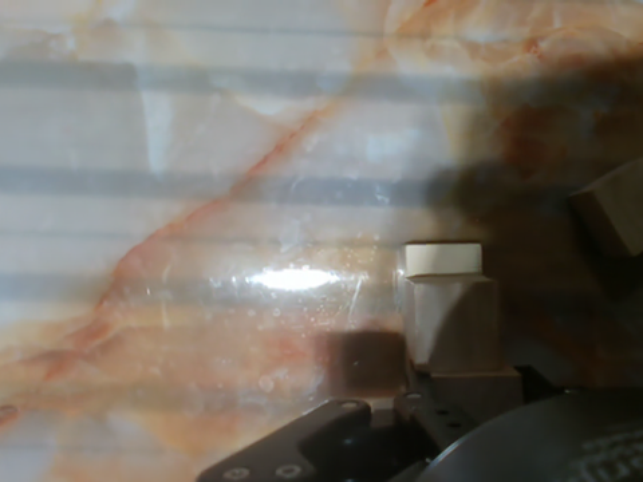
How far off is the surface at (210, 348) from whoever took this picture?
About 26.2 cm.
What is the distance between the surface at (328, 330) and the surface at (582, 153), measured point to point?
About 13.3 cm, straight-line.
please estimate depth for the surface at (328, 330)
Close to 25.9 cm.
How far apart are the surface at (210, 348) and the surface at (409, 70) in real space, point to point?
14.6 cm
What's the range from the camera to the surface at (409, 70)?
Depth: 25.8 cm.
